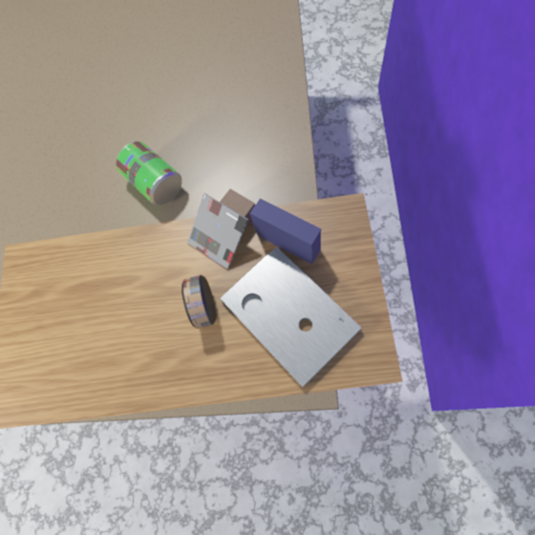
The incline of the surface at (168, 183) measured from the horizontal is 90 degrees.
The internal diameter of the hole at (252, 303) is 0.036 metres.
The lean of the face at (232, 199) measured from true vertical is 90 degrees.
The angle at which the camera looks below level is 70 degrees.
